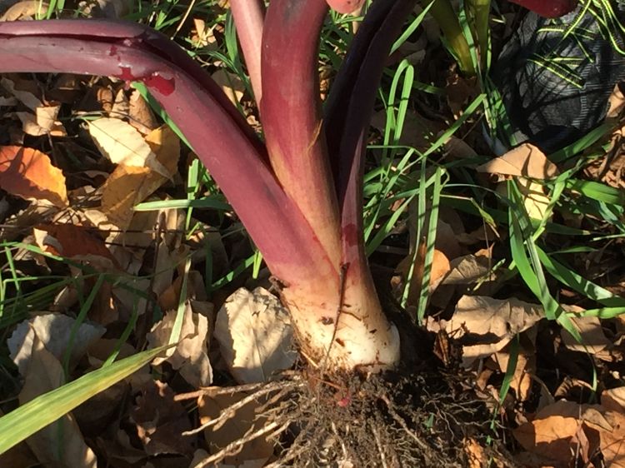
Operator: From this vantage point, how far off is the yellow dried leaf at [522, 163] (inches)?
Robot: Around 33.8 in.
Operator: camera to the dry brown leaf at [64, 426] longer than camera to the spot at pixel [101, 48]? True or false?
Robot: True.
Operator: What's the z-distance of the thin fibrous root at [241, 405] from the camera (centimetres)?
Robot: Around 73.2 cm.
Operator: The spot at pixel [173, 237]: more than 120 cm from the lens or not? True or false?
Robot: False.
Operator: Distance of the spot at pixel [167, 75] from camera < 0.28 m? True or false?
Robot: False.
